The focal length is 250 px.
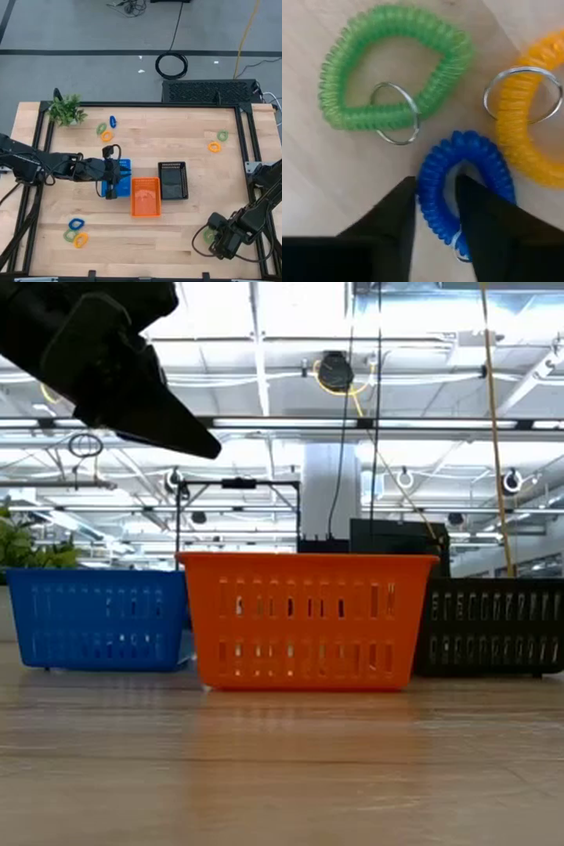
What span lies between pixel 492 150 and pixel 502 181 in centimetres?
1.1

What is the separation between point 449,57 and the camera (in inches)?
2.84

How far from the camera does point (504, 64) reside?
0.242 ft

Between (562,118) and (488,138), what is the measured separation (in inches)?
0.89

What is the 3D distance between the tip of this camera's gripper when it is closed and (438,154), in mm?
26

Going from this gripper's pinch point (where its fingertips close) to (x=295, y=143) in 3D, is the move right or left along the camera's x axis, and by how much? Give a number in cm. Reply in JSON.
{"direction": "left", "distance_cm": 5.4}

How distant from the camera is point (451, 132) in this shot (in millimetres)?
87

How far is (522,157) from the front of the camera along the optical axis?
0.080 meters

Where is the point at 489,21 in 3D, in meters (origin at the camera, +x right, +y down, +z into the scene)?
(0.018, -0.033, 0.071)

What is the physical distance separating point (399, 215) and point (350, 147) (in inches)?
1.39

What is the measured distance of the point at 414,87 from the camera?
0.260ft

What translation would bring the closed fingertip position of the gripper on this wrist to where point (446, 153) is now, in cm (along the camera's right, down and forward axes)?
(0.3, -1.4, -2.3)

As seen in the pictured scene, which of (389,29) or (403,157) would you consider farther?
(403,157)

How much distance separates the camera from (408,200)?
0.259 feet

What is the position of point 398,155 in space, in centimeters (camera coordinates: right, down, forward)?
(-0.9, 0.5, 9.1)

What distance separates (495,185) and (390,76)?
0.050 m

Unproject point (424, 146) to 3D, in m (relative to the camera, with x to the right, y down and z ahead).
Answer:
(0.000, 0.002, 0.089)

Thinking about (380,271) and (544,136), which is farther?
(544,136)

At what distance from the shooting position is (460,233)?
0.098m

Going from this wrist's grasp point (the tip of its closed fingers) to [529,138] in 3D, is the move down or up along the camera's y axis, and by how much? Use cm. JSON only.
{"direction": "up", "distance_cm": 1.9}

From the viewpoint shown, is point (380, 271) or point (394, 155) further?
point (394, 155)

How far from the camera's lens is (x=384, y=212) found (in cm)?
7.0

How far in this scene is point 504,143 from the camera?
3.19 inches

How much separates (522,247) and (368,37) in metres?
0.066

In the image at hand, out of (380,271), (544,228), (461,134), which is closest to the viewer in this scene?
(380,271)

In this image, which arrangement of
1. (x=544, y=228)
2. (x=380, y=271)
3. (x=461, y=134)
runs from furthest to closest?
(x=461, y=134)
(x=544, y=228)
(x=380, y=271)

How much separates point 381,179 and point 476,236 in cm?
3.9
